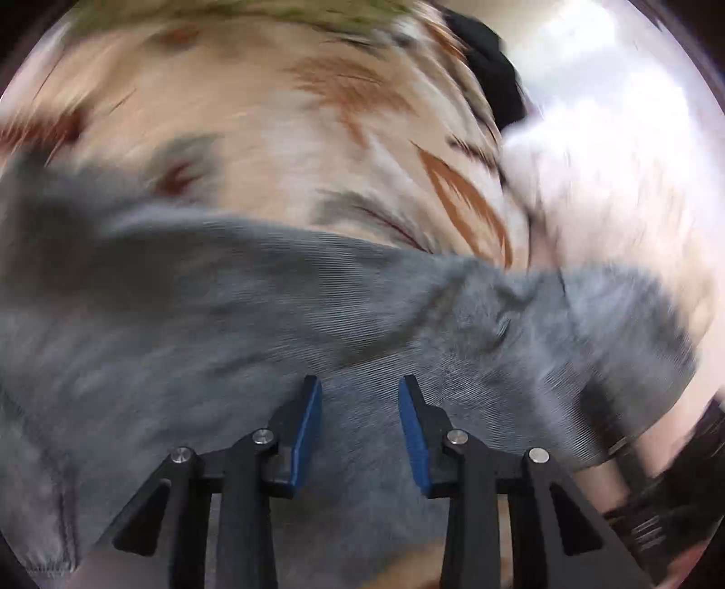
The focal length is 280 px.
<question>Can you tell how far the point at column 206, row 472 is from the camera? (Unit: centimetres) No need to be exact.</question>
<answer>6 cm</answer>
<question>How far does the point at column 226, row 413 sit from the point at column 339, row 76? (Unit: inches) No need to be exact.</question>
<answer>11 in</answer>
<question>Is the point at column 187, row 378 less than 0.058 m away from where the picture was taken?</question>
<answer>no</answer>
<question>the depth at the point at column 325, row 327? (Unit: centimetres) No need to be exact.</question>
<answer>12 cm</answer>
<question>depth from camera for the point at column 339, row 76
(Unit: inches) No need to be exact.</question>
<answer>8 in</answer>
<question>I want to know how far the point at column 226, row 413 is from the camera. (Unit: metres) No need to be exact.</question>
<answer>0.10 m</answer>
